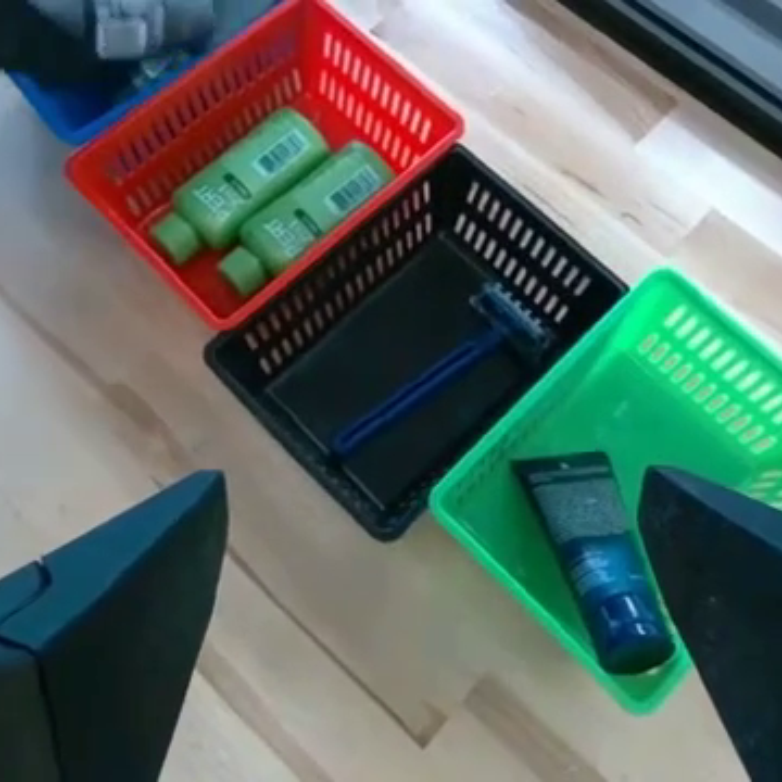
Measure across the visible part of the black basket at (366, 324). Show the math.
Real size: about 15.6 cm
Edge pixels: (291, 453), (535, 209)
Size in pixels = sqrt((535 - 291)^2 + (453 - 209)^2) = 345 px
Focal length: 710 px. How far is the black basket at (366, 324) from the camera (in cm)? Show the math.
Distance = focal length * real size / size in pixels = 710 * 15.6 / 345 = 32.1 cm
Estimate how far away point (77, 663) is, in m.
0.064
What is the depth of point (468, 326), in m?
0.355
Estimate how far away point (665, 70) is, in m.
0.407
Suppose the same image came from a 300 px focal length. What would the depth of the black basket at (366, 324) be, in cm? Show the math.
Distance = focal length * real size / size in pixels = 300 * 15.6 / 345 = 13.6 cm
